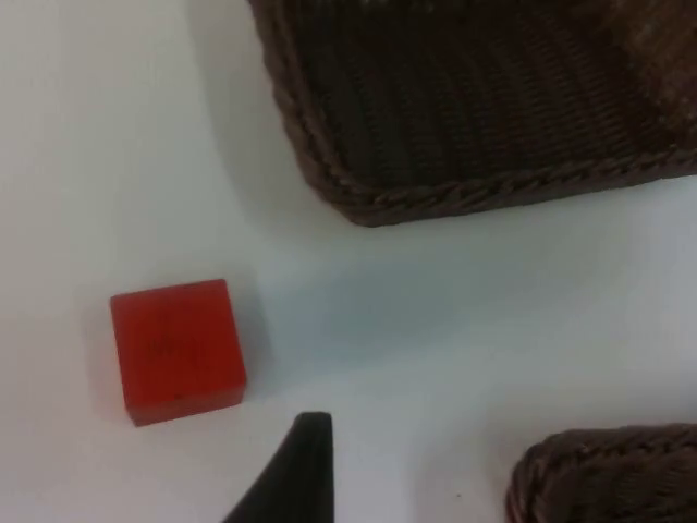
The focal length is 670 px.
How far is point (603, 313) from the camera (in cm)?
38.6
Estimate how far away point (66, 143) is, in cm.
36.1
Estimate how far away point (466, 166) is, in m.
0.388
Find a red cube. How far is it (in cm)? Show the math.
Pixel: (176, 350)
Edges: (118, 362), (240, 342)
Size in the image = sqrt((240 - 118)^2 + (362 - 342)^2) = 124 px
Real size: about 4.9 cm
Distance from the camera = focal length * real size / size in the image = 670 * 4.9 / 124 = 26.5 cm
